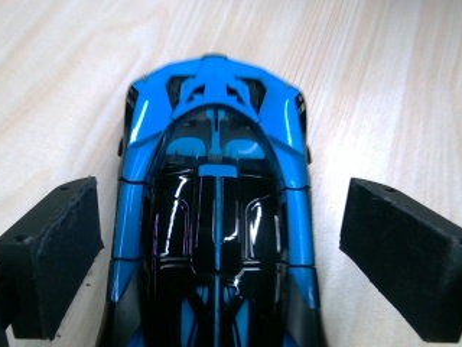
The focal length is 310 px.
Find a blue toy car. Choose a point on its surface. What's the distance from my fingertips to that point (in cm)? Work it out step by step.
Where the fingertips would meet: pixel (220, 194), depth ≈ 11.4 cm
Blue toy car: pixel (212, 278), depth ≈ 8.3 cm
Forward = object depth − fingertip depth = 8.3 − 11.4 = -3.1 cm
Right of the fingertips ≈ -0.4 cm
Down from the fingertips ≈ 2.0 cm
Straight-line distance = √(forward² + right² + down²) = √((-3.1)² + (-0.4)² + 2.0²) = 3.7 cm
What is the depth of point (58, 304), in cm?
7.1
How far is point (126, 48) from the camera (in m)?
0.15
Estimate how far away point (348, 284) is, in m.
0.11
